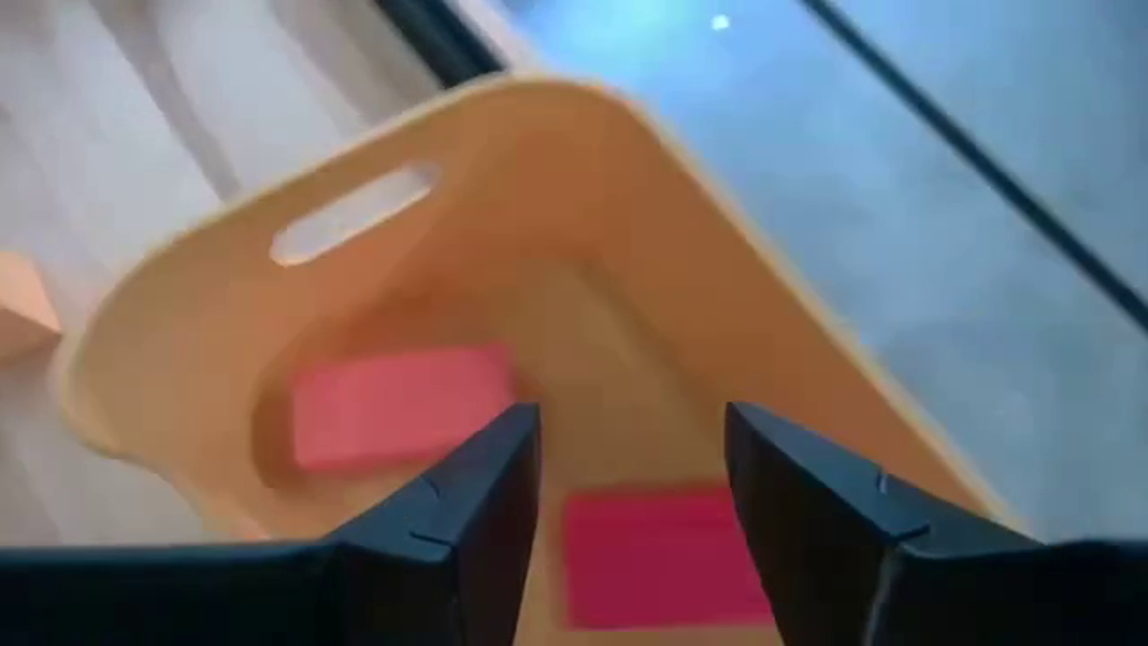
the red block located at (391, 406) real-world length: 2.3in
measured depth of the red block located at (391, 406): 6.2in
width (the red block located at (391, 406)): 1.2in
